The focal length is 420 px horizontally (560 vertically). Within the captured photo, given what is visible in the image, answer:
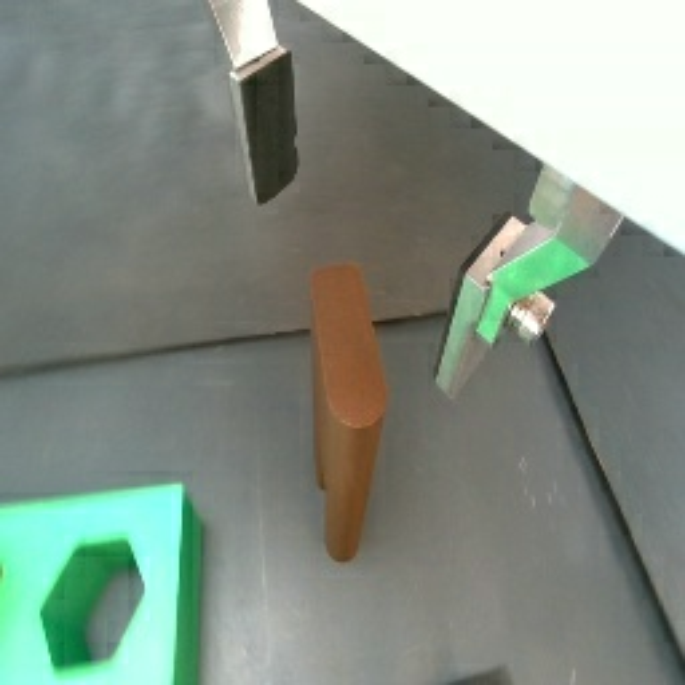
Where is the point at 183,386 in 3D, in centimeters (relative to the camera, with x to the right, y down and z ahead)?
(-12.3, 2.7, 33.8)

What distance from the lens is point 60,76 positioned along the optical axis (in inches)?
11.75

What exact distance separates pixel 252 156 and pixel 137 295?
0.226 metres

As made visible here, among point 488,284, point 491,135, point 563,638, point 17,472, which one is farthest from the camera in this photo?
point 491,135

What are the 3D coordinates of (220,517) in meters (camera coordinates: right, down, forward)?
(-0.080, 0.092, 0.292)

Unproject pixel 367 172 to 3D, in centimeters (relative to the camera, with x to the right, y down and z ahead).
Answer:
(2.7, -10.4, 33.9)

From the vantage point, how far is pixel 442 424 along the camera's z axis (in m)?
0.329

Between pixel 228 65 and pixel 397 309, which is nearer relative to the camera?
pixel 228 65

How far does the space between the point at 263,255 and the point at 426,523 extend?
199mm

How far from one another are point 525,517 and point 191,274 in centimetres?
28.9

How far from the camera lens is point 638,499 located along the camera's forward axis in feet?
0.934

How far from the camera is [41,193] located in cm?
31.0

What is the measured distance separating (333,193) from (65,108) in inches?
7.97

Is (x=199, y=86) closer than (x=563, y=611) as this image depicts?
No

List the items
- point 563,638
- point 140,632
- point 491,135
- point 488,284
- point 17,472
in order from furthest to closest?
point 491,135 > point 17,472 > point 563,638 > point 140,632 > point 488,284

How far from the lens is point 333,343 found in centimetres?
17.5

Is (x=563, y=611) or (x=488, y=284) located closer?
(x=488, y=284)

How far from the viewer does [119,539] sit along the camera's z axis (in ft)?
0.776

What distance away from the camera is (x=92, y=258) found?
1.060 ft

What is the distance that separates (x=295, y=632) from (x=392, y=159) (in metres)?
0.271

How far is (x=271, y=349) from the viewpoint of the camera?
1.166ft

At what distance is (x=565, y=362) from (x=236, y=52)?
0.314m

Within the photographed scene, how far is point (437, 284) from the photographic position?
14.29 inches
